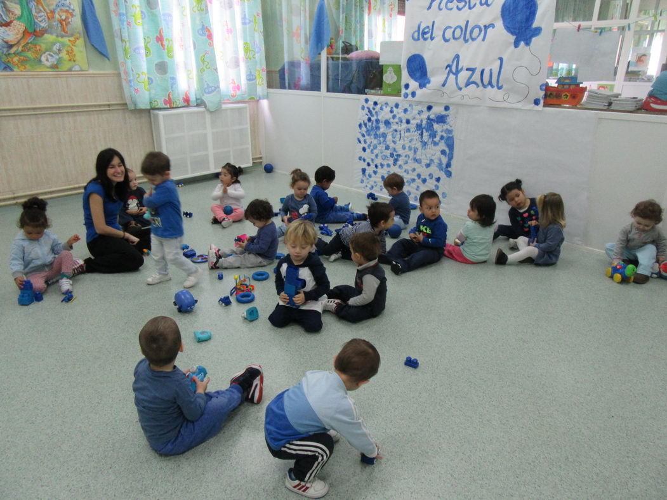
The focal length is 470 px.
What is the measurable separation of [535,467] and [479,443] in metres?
0.22

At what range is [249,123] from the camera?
20.7ft

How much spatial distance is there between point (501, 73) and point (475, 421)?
311cm

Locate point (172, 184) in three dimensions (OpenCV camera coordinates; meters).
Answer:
(-1.04, -0.43, 3.03)

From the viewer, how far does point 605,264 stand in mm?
3686

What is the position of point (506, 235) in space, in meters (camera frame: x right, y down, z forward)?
(1.54, -0.13, 4.14)

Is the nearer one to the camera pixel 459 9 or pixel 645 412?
pixel 645 412

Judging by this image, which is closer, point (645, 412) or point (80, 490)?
point (80, 490)

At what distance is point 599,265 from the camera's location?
366cm

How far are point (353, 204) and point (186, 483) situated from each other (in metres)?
3.65

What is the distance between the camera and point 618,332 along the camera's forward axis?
2.74 m

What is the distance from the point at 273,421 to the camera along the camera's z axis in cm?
169

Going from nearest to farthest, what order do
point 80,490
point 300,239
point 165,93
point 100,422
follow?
point 80,490 → point 100,422 → point 300,239 → point 165,93

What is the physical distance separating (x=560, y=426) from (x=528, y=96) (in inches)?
113

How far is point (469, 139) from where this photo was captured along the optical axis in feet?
14.4

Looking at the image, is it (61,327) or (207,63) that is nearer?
(61,327)

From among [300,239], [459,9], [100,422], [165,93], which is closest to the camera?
[100,422]

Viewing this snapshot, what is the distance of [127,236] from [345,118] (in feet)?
9.59

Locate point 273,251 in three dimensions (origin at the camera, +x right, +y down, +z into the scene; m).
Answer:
(-0.46, 0.01, 3.58)

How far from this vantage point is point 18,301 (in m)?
2.98

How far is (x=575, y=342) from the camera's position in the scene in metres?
2.64

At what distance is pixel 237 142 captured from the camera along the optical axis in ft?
20.0

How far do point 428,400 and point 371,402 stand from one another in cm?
27
